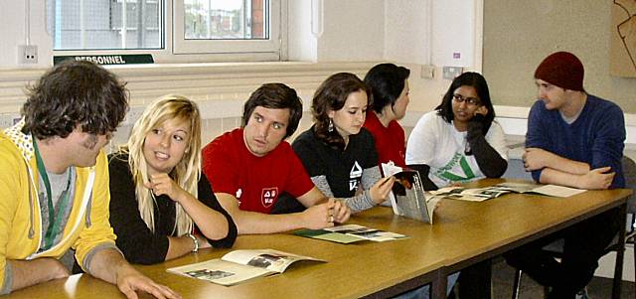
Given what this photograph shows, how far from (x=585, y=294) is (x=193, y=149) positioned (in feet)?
7.91

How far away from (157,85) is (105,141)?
2.55 m

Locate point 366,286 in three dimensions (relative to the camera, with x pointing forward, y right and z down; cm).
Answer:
(247, 13, 36)

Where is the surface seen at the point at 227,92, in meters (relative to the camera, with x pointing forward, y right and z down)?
(5.14, -0.49, -0.31)

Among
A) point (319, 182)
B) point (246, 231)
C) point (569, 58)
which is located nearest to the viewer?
point (246, 231)

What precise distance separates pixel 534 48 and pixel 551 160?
1.51 m

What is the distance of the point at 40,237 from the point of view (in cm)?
241

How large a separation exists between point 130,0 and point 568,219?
255cm

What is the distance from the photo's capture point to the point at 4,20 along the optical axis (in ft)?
13.6

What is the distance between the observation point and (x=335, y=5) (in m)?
5.78

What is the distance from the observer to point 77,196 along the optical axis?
245 cm

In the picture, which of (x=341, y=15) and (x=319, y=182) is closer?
(x=319, y=182)

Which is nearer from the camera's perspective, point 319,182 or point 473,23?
point 319,182

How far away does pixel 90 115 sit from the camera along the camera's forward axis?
220 centimetres

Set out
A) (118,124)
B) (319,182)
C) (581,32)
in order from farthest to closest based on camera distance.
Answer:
1. (581,32)
2. (319,182)
3. (118,124)

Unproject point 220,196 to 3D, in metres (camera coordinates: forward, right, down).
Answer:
(3.29, -0.34, 0.16)

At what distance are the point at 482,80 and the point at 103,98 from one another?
9.16ft

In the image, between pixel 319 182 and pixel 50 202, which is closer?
pixel 50 202

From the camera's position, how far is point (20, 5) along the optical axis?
420 cm

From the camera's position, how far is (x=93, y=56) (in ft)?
15.6

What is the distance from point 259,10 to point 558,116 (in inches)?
78.9

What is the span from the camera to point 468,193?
4102 millimetres

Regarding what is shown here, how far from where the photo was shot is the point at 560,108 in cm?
451
